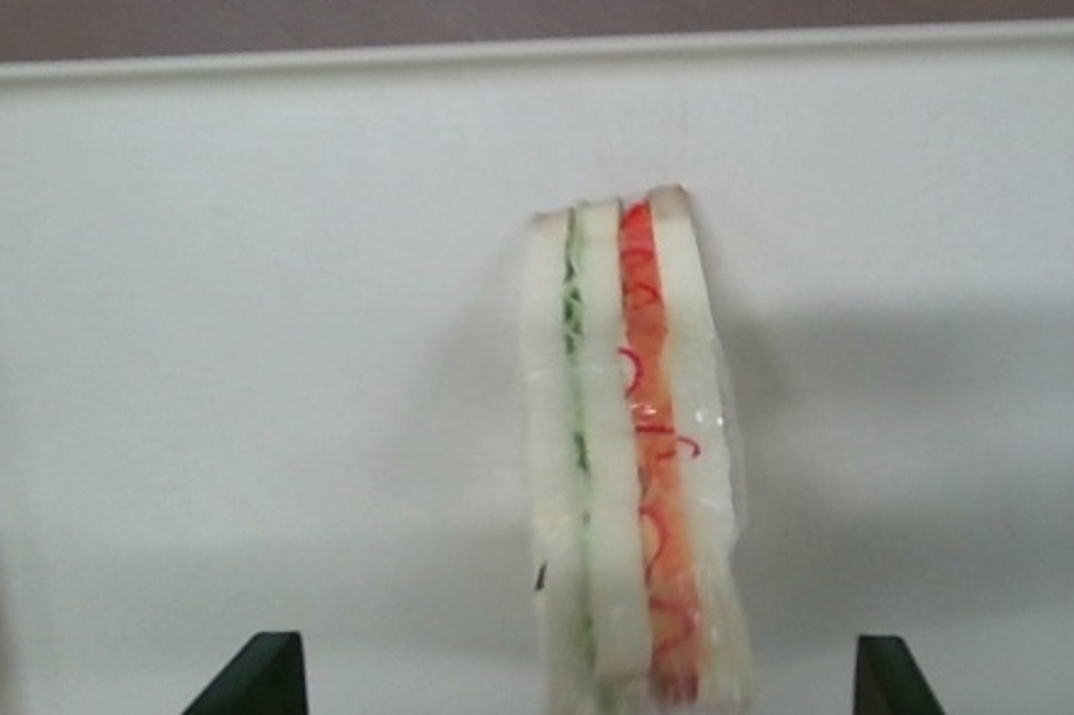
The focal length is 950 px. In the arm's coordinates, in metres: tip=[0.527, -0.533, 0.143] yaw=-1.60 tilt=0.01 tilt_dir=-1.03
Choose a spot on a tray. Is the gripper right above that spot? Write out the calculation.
Tray: pixel (203, 291)
Going straight down, the gripper lands at: (603, 527)
Error right in the image: about -0.124 m
Error up in the image: about 0.049 m
Image right, in the arm's axes = (cos(yaw), sin(yaw)) = (cos(-1.60), sin(-1.60)) = (-0.029, -1.000)
Image up, in the arm's axes = (-sin(yaw), cos(yaw)) = (1.000, -0.029)
Move = error right * image right + error up * image up = -0.124 * (-0.029, -1.000) + 0.049 * (1.000, -0.029) = (0.053, 0.123) m
New position = tip + move = (0.527, -0.533) + (0.053, 0.123) = (0.580, -0.410) m
Distance to move = sqrt(0.053^2 + 0.123^2) = 0.134 m
Lined up (within 0.02 m)? 0.134 >= 0.02, so no
